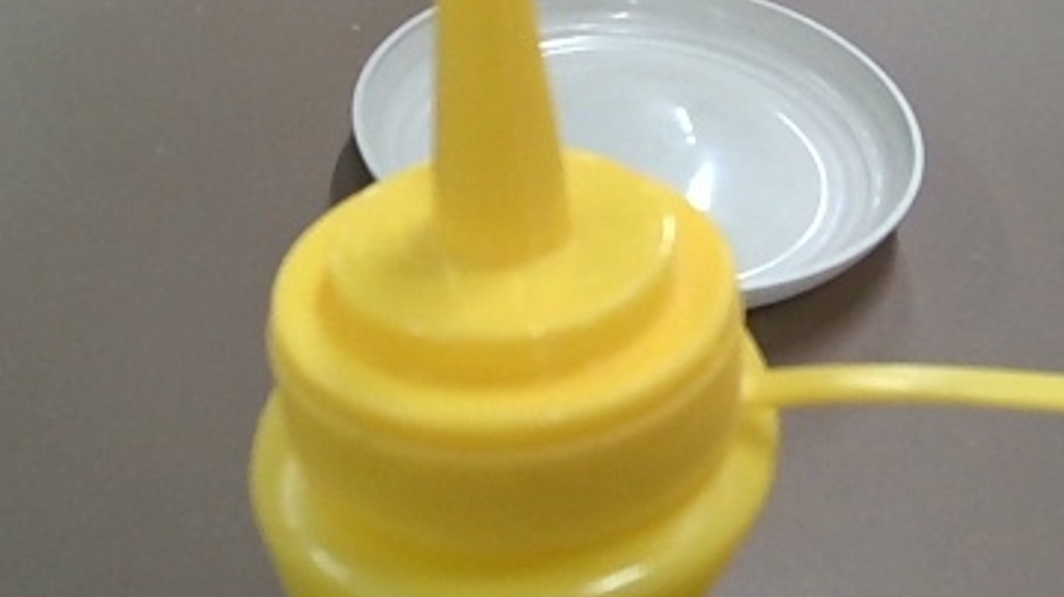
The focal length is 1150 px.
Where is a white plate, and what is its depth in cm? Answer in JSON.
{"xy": [711, 90], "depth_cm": 45.6}
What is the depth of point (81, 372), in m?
0.321
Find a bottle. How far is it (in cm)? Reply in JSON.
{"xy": [512, 449], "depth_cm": 7.6}
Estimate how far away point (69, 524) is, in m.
0.283
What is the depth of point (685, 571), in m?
0.086
